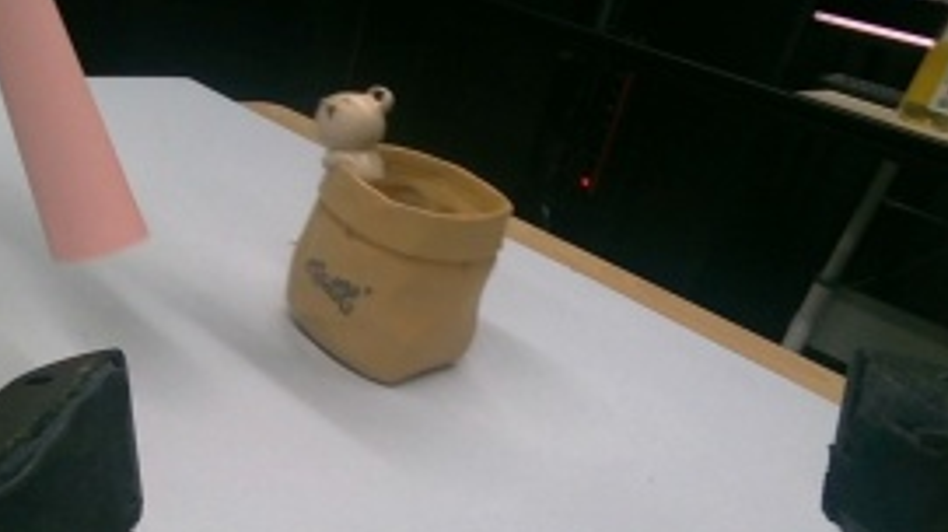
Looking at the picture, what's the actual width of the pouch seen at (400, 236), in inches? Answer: approx. 3 in
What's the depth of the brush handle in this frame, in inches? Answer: approx. 9 in
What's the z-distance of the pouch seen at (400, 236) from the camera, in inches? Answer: approx. 11 in
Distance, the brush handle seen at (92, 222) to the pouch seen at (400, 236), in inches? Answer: approx. 4 in
